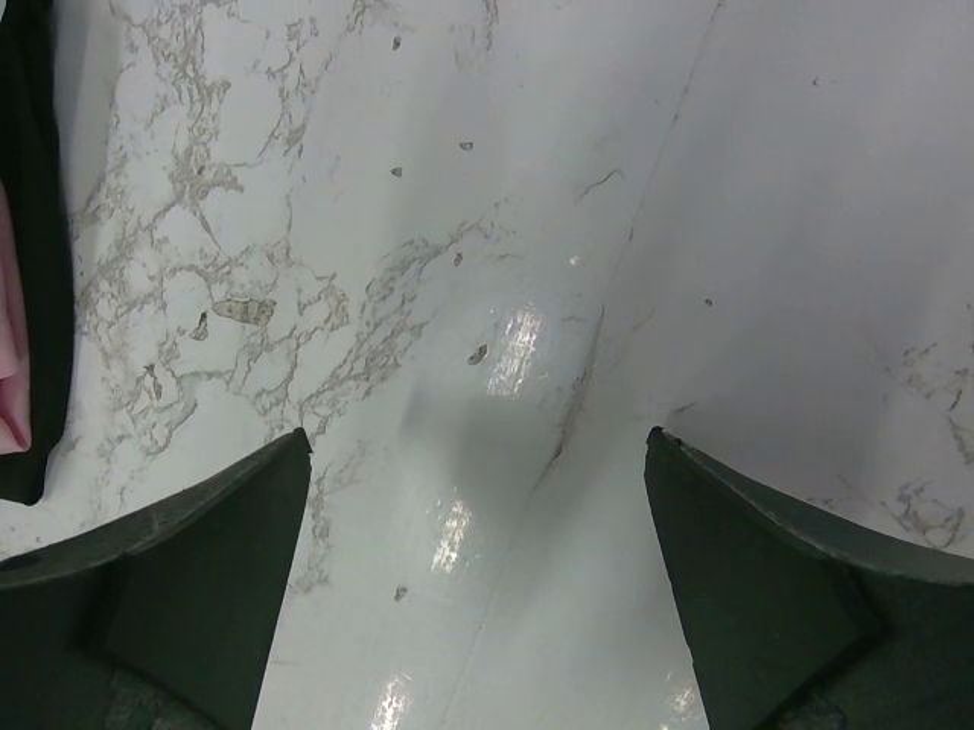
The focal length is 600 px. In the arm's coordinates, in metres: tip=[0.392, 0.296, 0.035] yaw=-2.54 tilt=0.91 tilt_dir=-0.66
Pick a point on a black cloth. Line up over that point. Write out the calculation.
Black cloth: pixel (28, 128)
Spot straight below the gripper: (503, 439)
Error right in the image ≈ -0.187 m
Error up in the image ≈ 0.110 m
Image right, in the arm's axes = (cos(yaw), sin(yaw)) = (cos(-2.54), sin(-2.54)) = (-0.824, -0.566)
Image up, in the arm's axes = (-sin(yaw), cos(yaw)) = (0.566, -0.824)
Move = error right × image right + error up × image up = -0.187 × (-0.824, -0.566) + 0.110 × (0.566, -0.824) = (0.216, 0.015) m
Target = tip + move = (0.392, 0.296) + (0.216, 0.015) = (0.608, 0.311) m
Distance to move = √(0.216² + 0.015²) = 0.217 m
Lined up before the move (within 0.02 m)? 0.217 ≥ 0.02, so no
